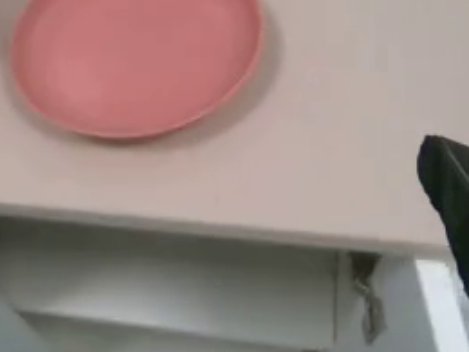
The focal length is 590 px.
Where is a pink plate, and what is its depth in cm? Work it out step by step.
Pixel: (139, 27)
Opposite edges: (13, 42), (258, 42)
Span in the image = 258 - 13 = 245 px
Physical span ~ 16.4 cm
Distance from the camera = focal length * physical span / span in the image = 590 * 16.4 / 245 = 39.5 cm
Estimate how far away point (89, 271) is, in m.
0.72
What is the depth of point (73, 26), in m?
0.42
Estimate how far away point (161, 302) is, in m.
0.69
